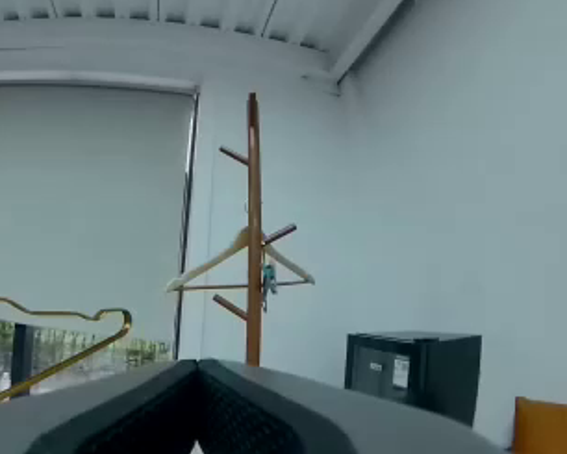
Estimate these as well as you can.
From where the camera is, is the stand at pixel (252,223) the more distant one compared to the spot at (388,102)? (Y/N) N.
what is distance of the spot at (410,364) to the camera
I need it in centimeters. Approx. 90.7 cm.
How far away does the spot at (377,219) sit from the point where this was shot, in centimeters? Approx. 170.0 cm.
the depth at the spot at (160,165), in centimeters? Approx. 158.4 cm.
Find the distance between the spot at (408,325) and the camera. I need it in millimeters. Approx. 1397 mm.
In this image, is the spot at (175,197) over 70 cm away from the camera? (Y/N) Y.
